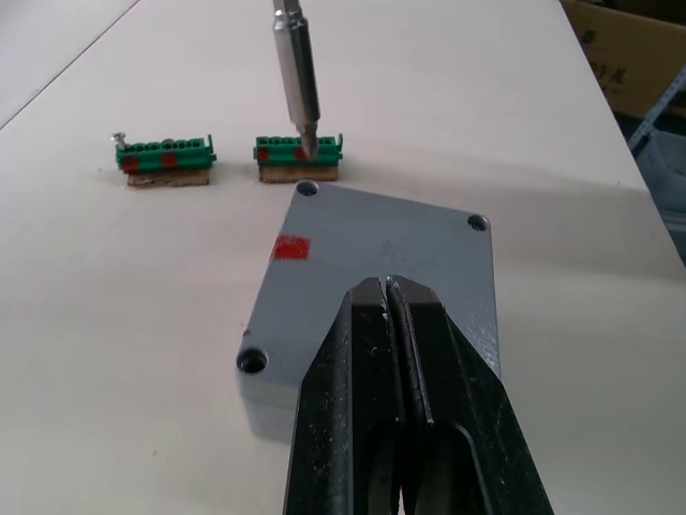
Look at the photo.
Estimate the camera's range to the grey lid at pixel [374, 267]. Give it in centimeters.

13.3 cm

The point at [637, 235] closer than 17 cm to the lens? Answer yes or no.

no

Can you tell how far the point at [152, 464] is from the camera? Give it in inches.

5.8 in

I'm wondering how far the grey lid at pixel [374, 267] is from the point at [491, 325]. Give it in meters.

0.039 m

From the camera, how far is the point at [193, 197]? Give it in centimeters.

22.8 cm

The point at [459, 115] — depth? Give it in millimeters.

305 mm

